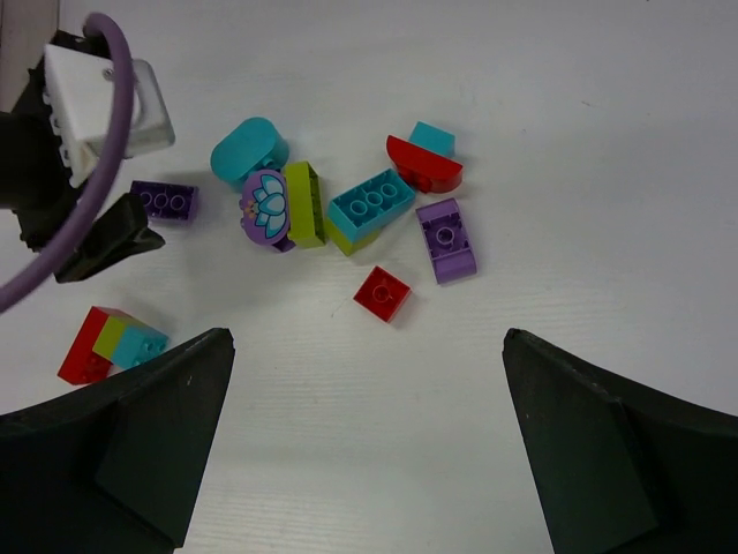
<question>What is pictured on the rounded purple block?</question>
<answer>A blue and white flower</answer>
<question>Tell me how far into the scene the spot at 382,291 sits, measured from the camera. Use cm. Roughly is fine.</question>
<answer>34 centimetres</answer>
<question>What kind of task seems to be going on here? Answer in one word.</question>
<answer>Sorting</answer>
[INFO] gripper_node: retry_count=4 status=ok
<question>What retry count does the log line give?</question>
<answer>The log line gives a retry count of 4.</answer>
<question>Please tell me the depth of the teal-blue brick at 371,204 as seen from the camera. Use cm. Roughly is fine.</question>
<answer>34 centimetres</answer>
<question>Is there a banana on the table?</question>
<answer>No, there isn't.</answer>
